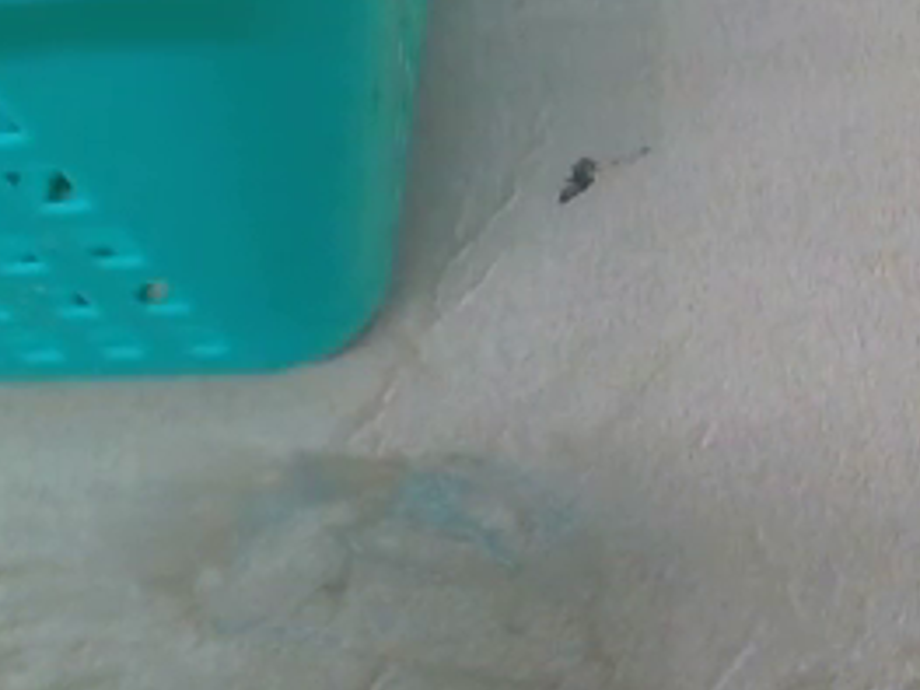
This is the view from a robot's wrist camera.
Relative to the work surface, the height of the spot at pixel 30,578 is 0 millimetres.
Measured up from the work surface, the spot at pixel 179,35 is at 81 millimetres.
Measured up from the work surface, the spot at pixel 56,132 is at 69 millimetres.
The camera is 154 millimetres above the work surface.
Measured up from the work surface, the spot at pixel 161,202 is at 55 millimetres.
